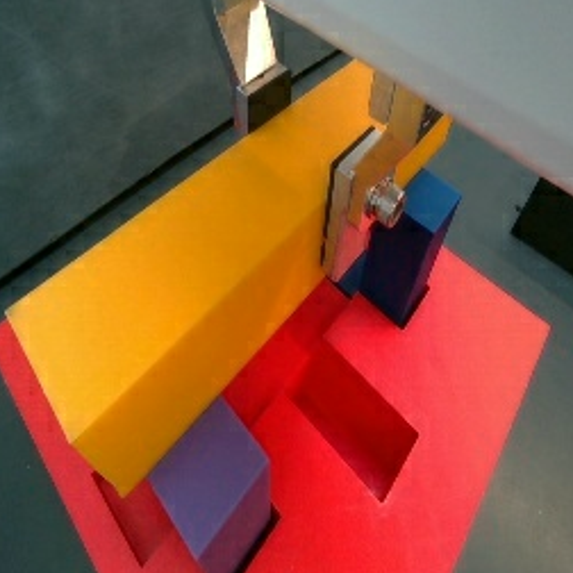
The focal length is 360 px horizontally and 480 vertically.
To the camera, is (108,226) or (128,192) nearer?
(108,226)

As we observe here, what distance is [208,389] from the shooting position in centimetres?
11.0

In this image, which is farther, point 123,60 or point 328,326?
point 123,60

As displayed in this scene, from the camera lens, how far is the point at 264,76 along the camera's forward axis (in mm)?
129

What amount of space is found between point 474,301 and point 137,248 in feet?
0.642

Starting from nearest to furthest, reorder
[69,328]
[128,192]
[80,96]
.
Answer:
[69,328] < [80,96] < [128,192]

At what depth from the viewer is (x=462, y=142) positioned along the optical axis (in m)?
0.394

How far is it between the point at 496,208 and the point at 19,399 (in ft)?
1.278

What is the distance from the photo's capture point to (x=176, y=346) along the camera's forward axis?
3.45 inches

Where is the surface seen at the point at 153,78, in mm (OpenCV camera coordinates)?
(-127, -149, 335)

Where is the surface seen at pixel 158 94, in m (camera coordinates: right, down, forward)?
(-0.123, -0.138, 0.337)

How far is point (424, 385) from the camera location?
18.9cm

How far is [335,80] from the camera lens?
155 millimetres

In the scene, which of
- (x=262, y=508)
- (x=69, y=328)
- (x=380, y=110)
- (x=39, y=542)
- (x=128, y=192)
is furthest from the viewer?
(x=128, y=192)

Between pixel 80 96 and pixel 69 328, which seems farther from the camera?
pixel 80 96

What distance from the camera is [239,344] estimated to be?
113mm

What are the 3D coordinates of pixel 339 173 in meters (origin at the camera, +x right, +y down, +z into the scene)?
(0.016, -0.025, 0.105)

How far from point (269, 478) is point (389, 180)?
84mm

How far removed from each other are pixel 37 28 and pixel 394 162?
1.052 ft

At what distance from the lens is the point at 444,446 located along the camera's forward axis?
6.85 inches

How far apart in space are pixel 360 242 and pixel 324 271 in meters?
0.017

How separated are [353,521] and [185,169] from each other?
28.8cm

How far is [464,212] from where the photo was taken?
1.108ft
